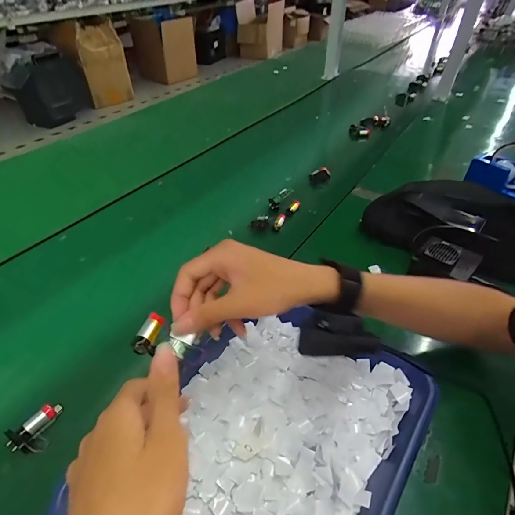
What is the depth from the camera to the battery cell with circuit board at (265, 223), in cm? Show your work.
Opposite edges: (249, 224), (285, 221)
Physical size parallel to the image plane ≈ 6.9 cm
Apparent size = √((285 − 249)² + (224 − 221)²) = 36 px
Focal length ≈ 330 px
Depth = focal length × physical size / apparent size = 330 × 6.9 / 36 = 63.2 cm
